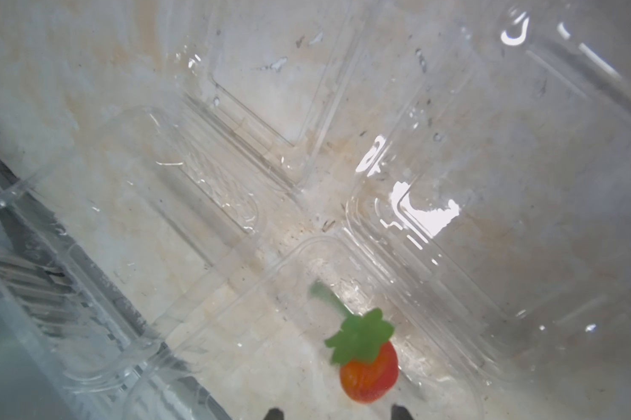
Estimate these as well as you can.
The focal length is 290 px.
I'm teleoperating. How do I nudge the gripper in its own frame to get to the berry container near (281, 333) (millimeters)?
34 mm to the left, then 28 mm down, then 62 mm forward.
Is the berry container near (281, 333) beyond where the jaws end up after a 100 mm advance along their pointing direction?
Nope.
